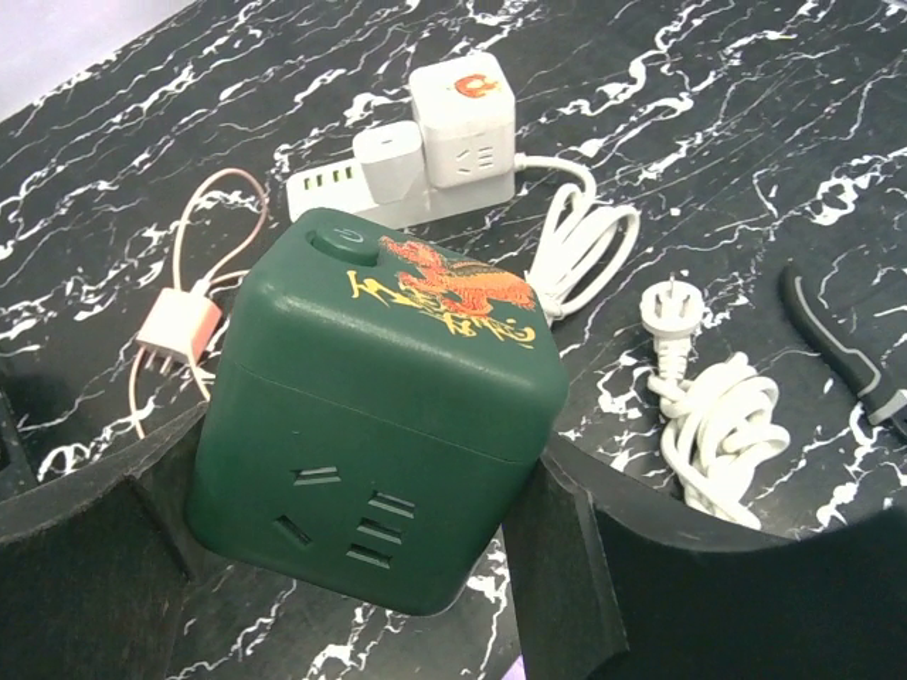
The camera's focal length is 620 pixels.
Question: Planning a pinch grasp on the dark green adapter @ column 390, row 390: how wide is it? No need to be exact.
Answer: 0.05 meters

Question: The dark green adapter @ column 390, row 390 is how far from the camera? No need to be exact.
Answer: 0.10 meters

